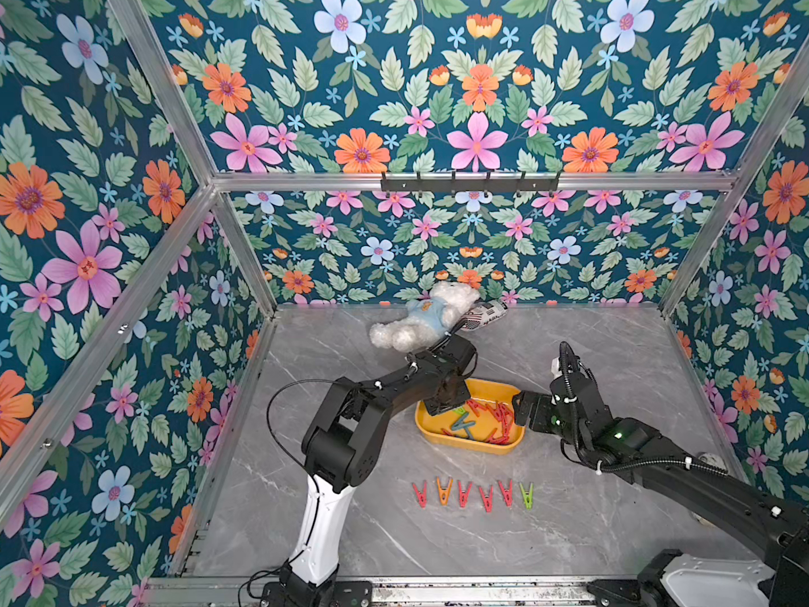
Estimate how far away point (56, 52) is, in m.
0.608
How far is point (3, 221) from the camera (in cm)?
53.4
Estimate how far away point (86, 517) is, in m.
0.659
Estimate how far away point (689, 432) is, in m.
0.974
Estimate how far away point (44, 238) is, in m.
0.587
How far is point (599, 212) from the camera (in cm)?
103.2
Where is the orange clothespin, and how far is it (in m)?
(444, 493), 0.873 m
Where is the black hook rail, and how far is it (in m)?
(419, 185), 0.939 m
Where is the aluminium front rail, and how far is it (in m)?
(186, 605), 0.765 m
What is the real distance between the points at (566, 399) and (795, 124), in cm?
74.4
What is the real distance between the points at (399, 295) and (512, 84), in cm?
62.3
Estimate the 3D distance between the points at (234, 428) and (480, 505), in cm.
60.9
